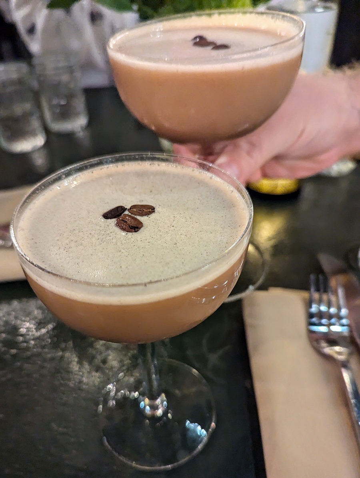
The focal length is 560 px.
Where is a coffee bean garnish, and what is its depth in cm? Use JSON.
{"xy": [208, 43], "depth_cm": 28.7}
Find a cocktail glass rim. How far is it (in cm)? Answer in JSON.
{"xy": [109, 161], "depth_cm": 26.9}
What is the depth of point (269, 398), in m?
0.25
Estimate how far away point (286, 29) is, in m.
0.29
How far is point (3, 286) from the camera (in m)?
0.31
